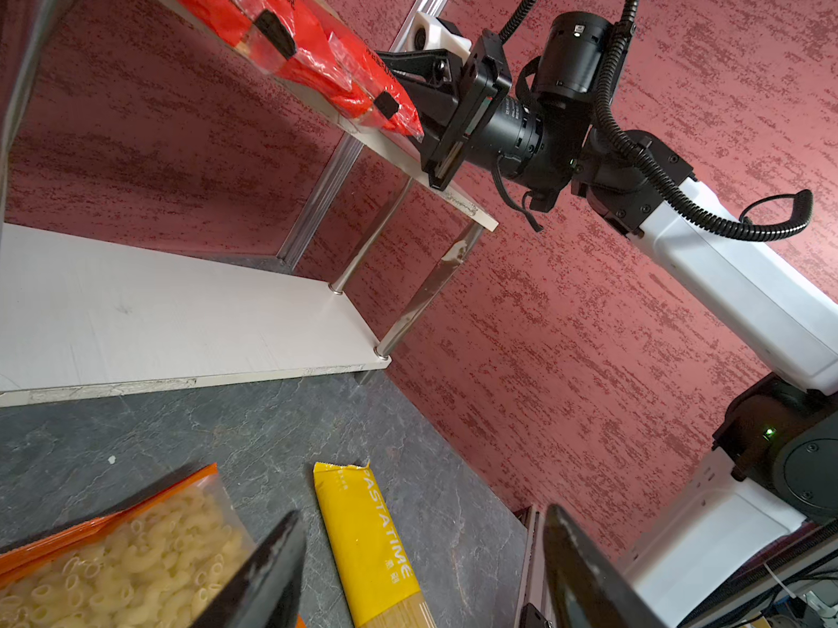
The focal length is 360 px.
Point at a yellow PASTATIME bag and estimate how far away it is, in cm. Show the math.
Position in the image: (391, 613)
Opposite edges: (338, 569), (401, 544)
Span in the image = √((401 - 338)² + (569 - 544)²) = 68 px
Physical span ≈ 7.2 cm
Distance = focal length · physical span / span in the image = 360 · 7.2 / 68 = 38.1 cm
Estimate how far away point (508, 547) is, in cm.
57.9
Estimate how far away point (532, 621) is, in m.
0.49
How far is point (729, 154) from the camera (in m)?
0.55
